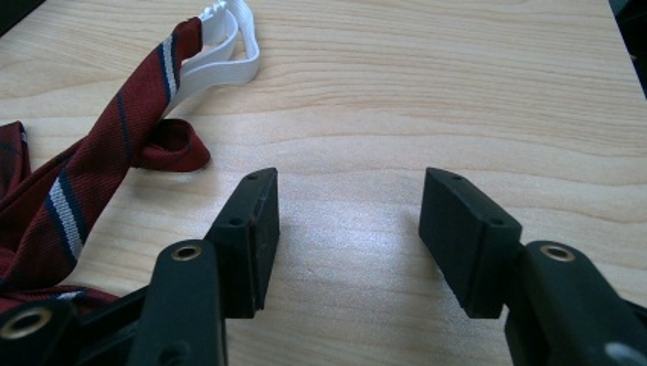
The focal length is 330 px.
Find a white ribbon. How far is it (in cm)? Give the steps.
Position in the image: (209, 70)
Endpoints: (196, 55), (253, 75)
Size in the image = sqrt((253 - 196)^2 + (75 - 55)^2) = 60 px
Physical size: about 2.4 cm
Depth = focal length * physical size / size in the image = 330 * 2.4 / 60 = 13.2 cm
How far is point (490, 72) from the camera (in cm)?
14.8
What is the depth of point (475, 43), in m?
0.16
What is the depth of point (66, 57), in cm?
15.3
